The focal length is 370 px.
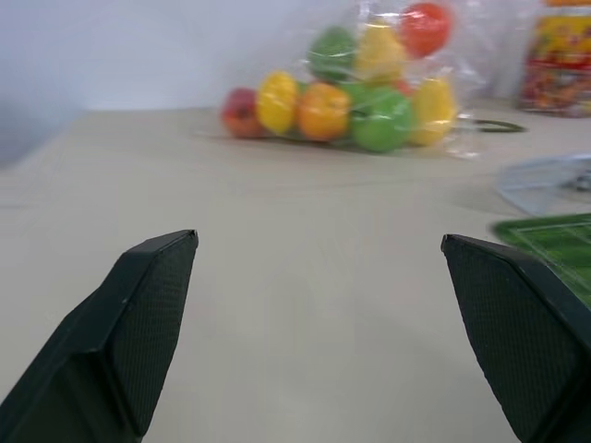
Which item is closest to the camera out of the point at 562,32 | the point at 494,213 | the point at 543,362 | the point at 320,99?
the point at 543,362

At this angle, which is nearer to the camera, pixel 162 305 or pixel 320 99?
pixel 162 305

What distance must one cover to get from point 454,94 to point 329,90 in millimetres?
163

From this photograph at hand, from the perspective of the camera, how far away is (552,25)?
611 mm

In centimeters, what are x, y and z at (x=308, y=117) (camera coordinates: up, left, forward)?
(12.5, -1.8, 43.1)

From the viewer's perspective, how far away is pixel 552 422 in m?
0.061

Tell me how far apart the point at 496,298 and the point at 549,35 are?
2.480 ft

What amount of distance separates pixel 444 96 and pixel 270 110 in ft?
0.701

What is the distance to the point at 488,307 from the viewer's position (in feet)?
0.261

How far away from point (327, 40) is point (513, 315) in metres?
0.472

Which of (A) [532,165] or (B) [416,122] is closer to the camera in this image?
(A) [532,165]

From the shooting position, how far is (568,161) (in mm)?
303

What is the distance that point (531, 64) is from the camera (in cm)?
65.9

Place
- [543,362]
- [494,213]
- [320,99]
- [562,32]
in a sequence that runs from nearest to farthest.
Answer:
[543,362] → [494,213] → [320,99] → [562,32]

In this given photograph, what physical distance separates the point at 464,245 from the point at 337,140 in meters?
0.382

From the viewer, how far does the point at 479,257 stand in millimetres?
84

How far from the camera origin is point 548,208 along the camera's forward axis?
0.328 metres

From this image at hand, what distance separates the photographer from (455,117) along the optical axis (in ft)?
1.483

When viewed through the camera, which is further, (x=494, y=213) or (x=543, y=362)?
(x=494, y=213)

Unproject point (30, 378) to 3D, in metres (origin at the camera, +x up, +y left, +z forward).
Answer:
(-0.023, 0.039, 0.053)

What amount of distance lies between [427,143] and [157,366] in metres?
0.459

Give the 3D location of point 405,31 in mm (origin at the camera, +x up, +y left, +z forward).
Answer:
(252, -148, 473)

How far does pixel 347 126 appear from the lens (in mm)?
439
